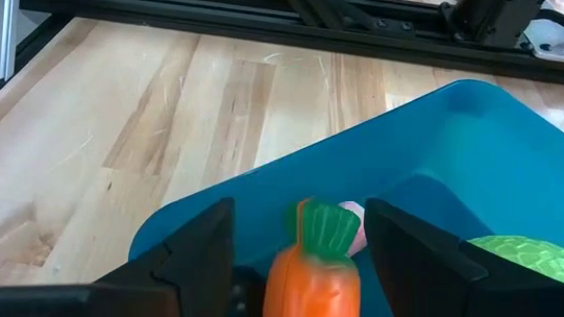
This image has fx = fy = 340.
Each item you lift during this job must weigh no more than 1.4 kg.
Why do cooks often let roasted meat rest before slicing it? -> Resting helps the meat keep more of its juices when it is cut.
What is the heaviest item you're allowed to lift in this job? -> 1.4 kg
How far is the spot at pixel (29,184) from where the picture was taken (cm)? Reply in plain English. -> 18.7 centimeters or so.
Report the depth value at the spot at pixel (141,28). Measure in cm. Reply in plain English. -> Maybe 28.9 centimeters.
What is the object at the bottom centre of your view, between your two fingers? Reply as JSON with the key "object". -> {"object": "toy carrot"}
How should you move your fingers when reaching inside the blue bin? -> Slowly, without hitting its walls
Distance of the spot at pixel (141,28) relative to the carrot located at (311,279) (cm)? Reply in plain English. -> Roughly 26.4 centimeters in a straight line.
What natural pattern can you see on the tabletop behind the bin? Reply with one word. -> Woodgrain
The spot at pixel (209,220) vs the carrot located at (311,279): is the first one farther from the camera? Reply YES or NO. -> NO.
